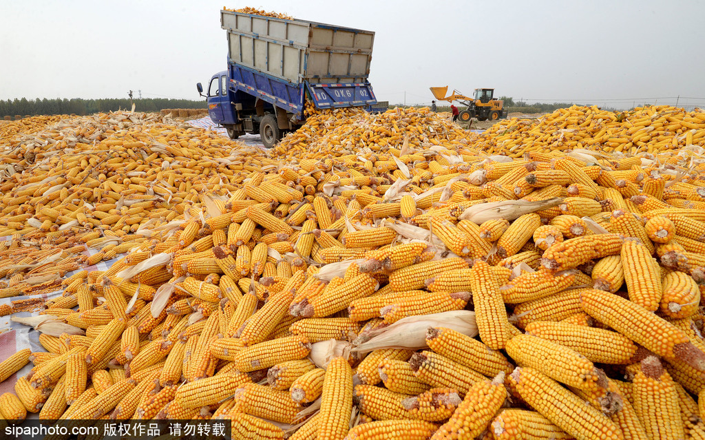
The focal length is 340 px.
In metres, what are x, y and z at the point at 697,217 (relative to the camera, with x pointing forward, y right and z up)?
(2.52, 2.58, 0.02)

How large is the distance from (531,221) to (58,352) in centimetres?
463

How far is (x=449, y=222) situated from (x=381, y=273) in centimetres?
78

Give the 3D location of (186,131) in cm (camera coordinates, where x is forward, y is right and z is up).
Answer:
(1256, -620, 329)

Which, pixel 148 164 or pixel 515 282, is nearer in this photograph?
pixel 515 282

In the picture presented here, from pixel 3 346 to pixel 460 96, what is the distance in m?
24.6

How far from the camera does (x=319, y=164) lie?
5168mm

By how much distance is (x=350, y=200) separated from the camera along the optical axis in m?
4.32

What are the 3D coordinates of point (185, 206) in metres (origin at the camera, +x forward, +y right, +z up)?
(7.14, -3.54, 0.28)

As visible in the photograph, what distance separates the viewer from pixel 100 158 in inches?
339

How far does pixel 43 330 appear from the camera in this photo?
366 centimetres

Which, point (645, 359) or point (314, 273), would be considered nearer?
point (645, 359)

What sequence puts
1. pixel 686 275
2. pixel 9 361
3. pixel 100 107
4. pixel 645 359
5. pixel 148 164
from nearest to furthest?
pixel 645 359, pixel 686 275, pixel 9 361, pixel 148 164, pixel 100 107

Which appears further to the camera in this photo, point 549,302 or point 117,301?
point 117,301

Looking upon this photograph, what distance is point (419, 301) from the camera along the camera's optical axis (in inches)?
82.4

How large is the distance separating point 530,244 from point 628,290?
0.70 m

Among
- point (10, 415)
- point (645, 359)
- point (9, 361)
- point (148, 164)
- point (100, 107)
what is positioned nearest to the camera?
point (645, 359)

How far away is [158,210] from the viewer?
7.41 m

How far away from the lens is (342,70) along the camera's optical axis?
13391 millimetres

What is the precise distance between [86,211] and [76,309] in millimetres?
4005

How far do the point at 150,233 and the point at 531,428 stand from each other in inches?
247

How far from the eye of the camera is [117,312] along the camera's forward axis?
3.50 meters

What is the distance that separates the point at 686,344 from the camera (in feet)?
5.06
